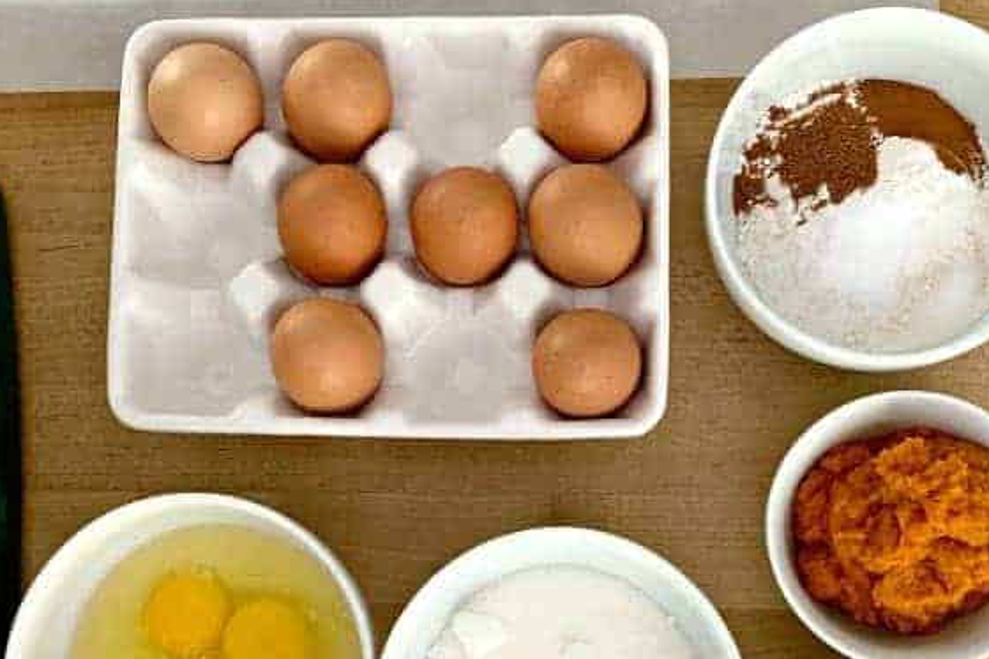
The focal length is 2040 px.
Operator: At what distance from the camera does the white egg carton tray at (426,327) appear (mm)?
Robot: 773 millimetres
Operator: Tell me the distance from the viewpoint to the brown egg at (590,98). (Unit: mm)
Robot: 746 millimetres
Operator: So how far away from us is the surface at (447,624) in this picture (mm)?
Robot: 763 millimetres
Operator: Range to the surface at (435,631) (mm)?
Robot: 761 millimetres
